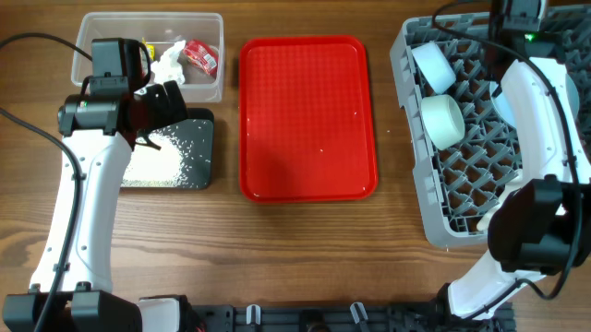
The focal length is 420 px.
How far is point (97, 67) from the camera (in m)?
0.53
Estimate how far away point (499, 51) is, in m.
0.56
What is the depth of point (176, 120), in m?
0.69
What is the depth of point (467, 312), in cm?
64.6
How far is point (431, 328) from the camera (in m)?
0.74
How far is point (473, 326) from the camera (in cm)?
68.6
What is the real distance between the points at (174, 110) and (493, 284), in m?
0.54
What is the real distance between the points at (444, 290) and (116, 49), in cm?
62.2
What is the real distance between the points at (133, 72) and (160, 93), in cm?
10.5
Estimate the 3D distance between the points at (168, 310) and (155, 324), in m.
0.05
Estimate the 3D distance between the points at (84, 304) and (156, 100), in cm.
36.7
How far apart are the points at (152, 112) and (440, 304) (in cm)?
55.8
